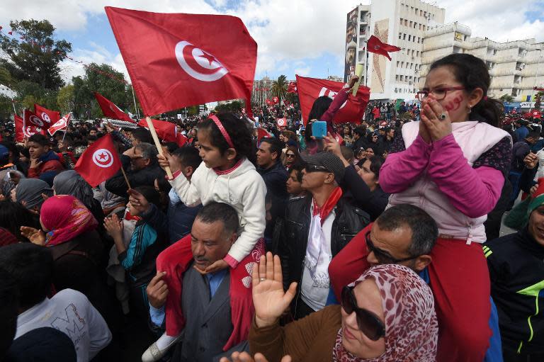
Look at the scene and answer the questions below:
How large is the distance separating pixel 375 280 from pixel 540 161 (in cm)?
608

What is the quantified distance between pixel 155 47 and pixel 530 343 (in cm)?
385

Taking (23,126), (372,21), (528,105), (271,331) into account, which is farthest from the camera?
(372,21)

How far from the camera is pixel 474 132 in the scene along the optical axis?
1.43 metres

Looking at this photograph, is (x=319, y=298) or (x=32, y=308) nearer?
(x=32, y=308)

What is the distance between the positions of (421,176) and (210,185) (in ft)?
5.14

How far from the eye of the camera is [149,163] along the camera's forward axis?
421cm

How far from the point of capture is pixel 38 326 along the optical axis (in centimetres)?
155

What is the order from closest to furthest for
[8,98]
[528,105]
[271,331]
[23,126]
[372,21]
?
[271,331], [23,126], [8,98], [528,105], [372,21]

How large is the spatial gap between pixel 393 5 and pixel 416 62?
565 inches

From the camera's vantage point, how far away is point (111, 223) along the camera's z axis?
2.70 meters

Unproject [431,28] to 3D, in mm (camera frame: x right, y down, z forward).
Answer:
(37877, -36114, 64625)

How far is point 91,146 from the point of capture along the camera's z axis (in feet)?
11.6

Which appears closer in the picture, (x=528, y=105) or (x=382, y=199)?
(x=382, y=199)

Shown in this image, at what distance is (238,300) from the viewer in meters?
1.82

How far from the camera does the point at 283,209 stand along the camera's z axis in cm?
293

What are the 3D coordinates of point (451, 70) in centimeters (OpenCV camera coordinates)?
(96, -59, 145)

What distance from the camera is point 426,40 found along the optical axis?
2520 inches

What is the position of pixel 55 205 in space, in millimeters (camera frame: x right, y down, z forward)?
(-1850, 212, 2330)

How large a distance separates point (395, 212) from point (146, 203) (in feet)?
7.28

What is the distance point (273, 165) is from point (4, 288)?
10.4ft

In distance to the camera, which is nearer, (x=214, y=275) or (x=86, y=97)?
(x=214, y=275)

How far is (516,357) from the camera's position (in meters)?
2.10
